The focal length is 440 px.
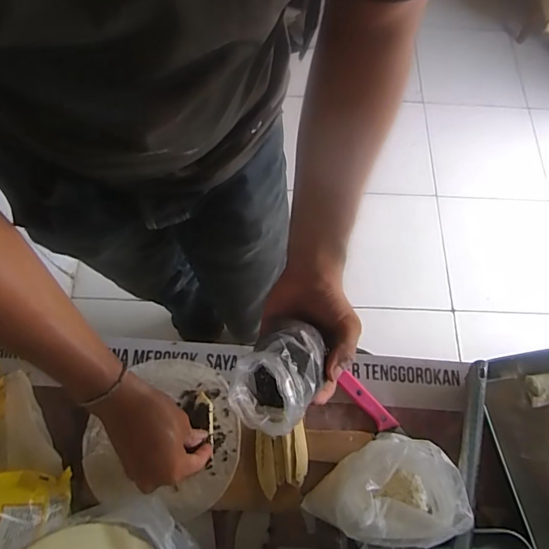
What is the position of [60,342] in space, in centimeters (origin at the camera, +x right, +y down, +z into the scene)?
(-18.2, 5.8, 37.2)

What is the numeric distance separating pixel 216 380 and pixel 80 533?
21.4cm

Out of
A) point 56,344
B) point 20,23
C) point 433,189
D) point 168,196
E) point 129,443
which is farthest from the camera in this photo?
point 433,189

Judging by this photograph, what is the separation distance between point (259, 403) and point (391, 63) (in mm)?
296

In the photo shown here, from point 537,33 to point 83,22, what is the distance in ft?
6.46

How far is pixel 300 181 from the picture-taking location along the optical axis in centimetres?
43.1

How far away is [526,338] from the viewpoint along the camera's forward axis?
1.32 metres

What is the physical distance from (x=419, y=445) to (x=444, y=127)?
1740 mm

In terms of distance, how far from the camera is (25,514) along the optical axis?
0.42 m

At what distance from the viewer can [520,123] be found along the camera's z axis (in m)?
1.69

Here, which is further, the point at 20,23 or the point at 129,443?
the point at 129,443

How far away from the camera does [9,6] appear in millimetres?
195

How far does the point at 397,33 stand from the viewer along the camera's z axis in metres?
0.34

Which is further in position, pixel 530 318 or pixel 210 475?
pixel 530 318

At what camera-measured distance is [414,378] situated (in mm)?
592

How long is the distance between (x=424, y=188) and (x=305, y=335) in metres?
1.30

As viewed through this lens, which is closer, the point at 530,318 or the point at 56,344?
the point at 56,344

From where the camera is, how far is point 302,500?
1.716ft

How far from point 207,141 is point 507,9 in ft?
6.32

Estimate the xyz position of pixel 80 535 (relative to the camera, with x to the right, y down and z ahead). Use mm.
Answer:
(-195, 262, 442)

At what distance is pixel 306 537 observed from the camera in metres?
0.52

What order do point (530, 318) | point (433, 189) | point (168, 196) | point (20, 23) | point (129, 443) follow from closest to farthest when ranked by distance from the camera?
1. point (20, 23)
2. point (129, 443)
3. point (168, 196)
4. point (530, 318)
5. point (433, 189)

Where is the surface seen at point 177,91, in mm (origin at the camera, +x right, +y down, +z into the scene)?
(-66, -125, 296)
